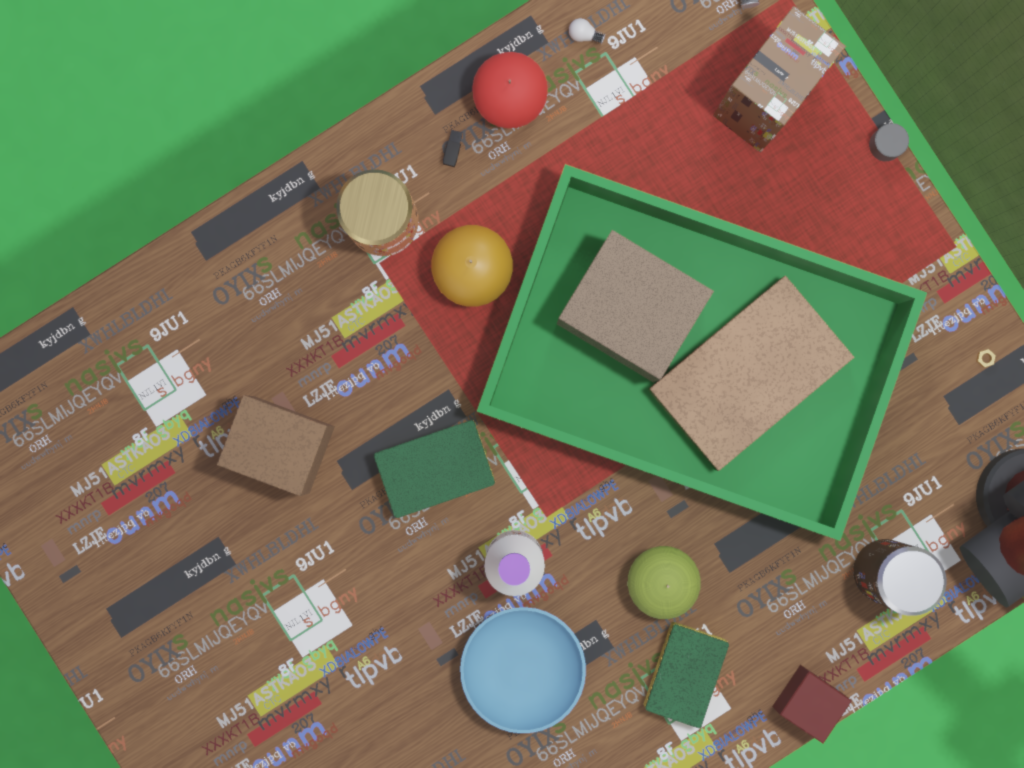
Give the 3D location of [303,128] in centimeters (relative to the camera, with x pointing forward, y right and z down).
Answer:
(239.4, -30.5, -37.3)

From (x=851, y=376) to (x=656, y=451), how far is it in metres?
0.22

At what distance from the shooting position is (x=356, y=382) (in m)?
1.69

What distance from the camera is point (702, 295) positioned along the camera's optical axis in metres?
1.61

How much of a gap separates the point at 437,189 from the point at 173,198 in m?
0.81

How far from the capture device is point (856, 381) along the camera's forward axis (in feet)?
5.54

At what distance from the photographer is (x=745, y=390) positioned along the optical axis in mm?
1658

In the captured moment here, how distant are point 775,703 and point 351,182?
679mm

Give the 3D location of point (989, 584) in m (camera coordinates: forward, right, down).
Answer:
(1.600, 0.466, 0.196)

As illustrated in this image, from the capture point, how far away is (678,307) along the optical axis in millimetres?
1606

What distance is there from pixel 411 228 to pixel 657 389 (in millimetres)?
296

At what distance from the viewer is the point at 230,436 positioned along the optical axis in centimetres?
161.8

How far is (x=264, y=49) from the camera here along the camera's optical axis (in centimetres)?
239.7

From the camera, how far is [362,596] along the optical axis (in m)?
1.69
